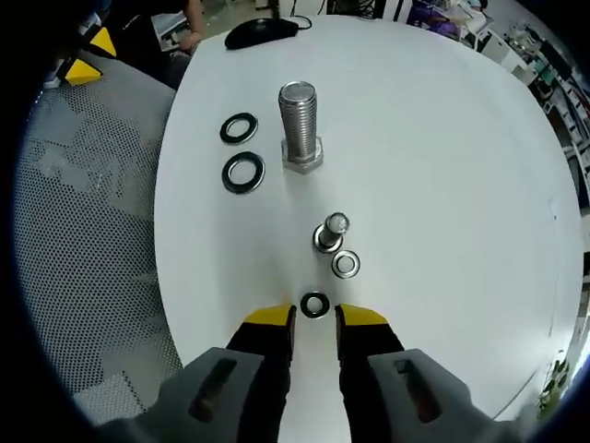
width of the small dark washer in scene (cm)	2
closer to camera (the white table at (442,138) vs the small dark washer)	small dark washer
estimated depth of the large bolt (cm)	9
